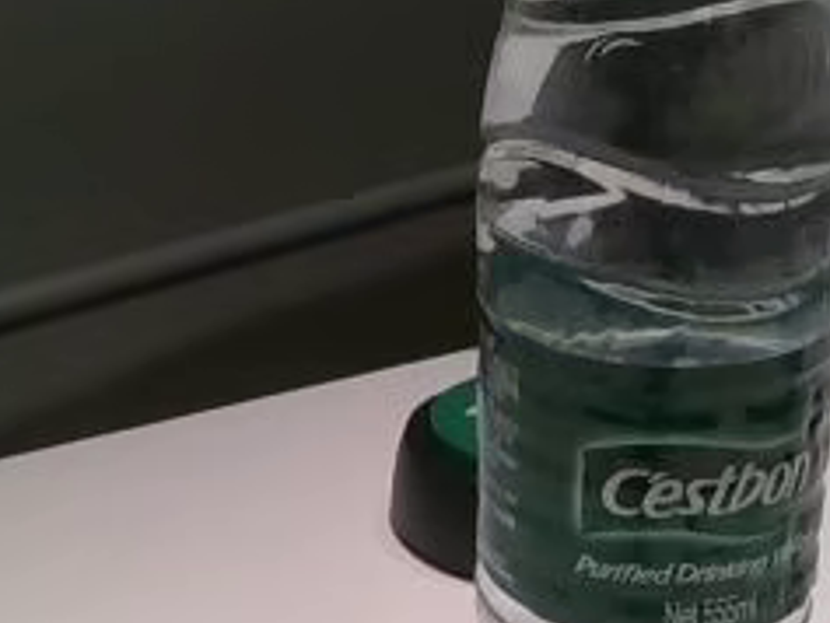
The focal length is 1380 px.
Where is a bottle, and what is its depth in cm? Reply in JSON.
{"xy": [670, 173], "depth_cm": 21.2}
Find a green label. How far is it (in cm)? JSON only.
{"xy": [653, 491], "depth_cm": 23.2}
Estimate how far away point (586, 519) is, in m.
0.24
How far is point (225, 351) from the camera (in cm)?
98.4
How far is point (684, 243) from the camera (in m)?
0.21
